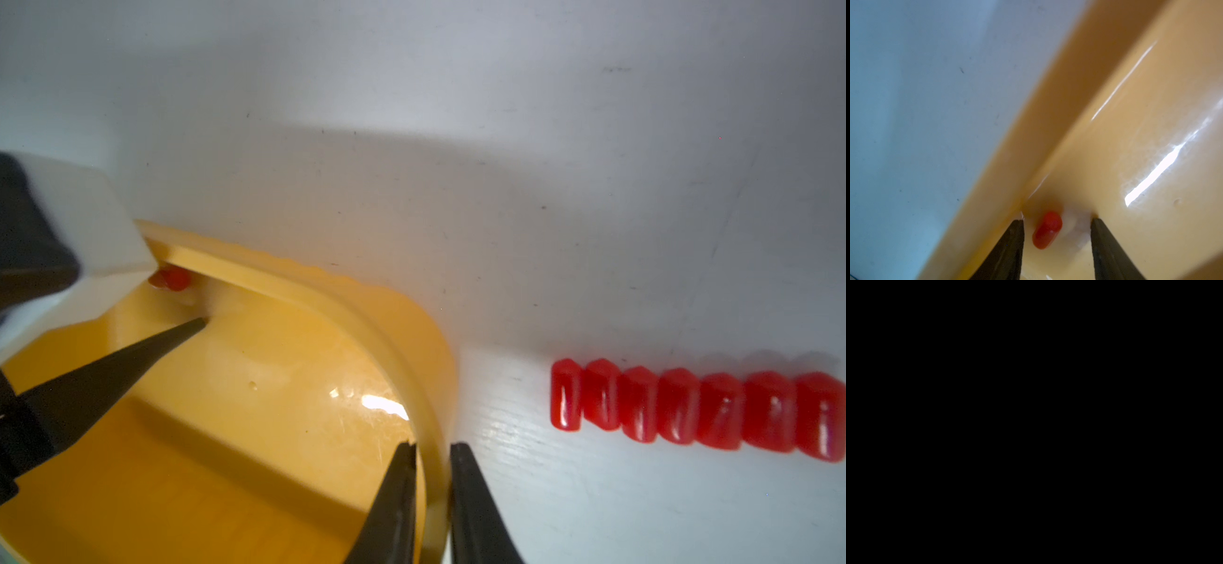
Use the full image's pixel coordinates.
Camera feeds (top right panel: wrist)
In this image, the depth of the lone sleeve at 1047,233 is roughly 9.4 centimeters.
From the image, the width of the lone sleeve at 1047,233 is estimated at 1.3 centimeters.
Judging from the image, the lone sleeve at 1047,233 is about 2.5 centimeters long.
